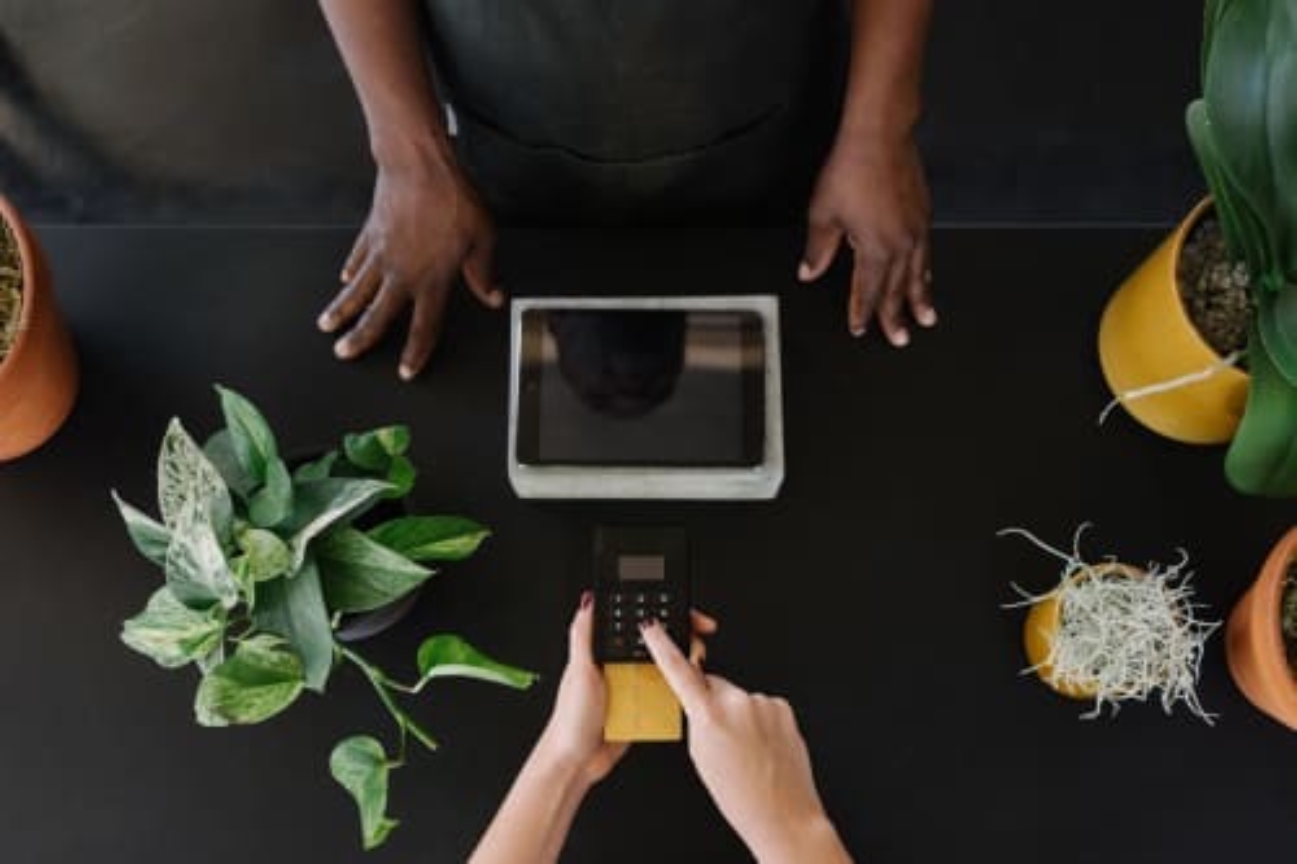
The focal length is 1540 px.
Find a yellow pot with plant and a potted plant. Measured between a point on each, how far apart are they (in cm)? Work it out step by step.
Yellow pot with plant: pixel (1116, 631), depth ≈ 116.4 cm
Potted plant: pixel (291, 579), depth ≈ 107.4 cm
Difference across the image ≈ 60.4 cm
Depth difference = 116.4 - 107.4 = 9.0 cm
Distance = √(difference across the image² + depth difference²) = √(60.4² + 9.0²) = 61.1 cm
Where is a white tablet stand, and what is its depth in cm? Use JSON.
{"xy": [654, 476], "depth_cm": 123.5}
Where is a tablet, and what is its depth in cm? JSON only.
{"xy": [644, 398], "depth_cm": 123.9}
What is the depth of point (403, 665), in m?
1.256
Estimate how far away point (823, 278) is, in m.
1.357
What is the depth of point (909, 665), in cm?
125.3
